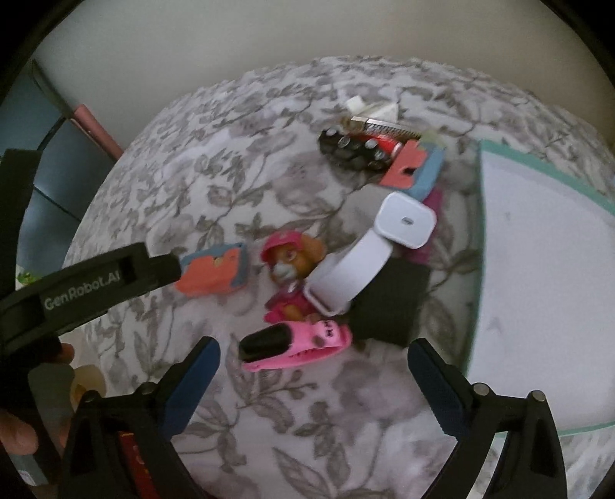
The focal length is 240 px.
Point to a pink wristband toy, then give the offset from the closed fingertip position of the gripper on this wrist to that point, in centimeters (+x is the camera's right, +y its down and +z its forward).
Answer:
[296, 344], offset (-0.9, 0.1, -1.3)

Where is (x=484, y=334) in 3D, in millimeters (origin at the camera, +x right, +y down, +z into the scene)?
(119, 44, 128)

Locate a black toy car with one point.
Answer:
[358,148]

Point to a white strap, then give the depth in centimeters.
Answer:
[346,269], 12.3 centimeters

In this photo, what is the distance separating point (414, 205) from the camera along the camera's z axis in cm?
13.3

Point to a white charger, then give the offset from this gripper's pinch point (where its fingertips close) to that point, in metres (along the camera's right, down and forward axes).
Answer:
(406, 221), offset (0.058, -0.067, 0.008)

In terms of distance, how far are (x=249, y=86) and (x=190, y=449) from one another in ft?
1.980

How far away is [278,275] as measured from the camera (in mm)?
155

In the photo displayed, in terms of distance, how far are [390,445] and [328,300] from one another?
10.9 cm

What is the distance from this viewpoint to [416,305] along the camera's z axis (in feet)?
0.415

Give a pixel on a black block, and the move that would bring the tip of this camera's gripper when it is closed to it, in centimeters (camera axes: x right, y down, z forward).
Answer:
[392, 303], offset (4.6, -1.7, 0.2)

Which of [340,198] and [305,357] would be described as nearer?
[305,357]

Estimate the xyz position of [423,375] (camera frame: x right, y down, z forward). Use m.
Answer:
(0.048, 0.045, 0.087)

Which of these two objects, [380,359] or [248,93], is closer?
[380,359]

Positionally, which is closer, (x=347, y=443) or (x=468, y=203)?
(x=347, y=443)

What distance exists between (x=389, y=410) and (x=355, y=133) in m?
0.224

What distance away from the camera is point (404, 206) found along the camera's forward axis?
0.132 meters

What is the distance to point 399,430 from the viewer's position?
122 mm

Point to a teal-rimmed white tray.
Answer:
(538, 269)

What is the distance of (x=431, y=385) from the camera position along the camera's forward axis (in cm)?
8.0

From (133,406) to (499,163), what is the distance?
305 millimetres

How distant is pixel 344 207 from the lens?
19.6 centimetres

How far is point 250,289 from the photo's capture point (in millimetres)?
191
